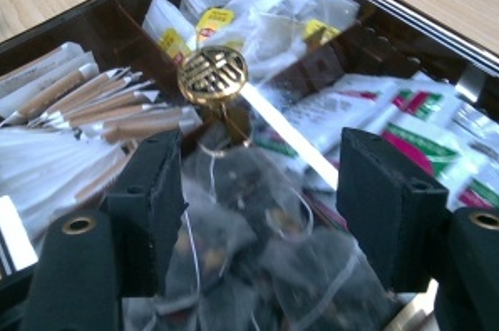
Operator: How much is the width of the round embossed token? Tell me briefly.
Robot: Somewhere near 3.2 centimeters.
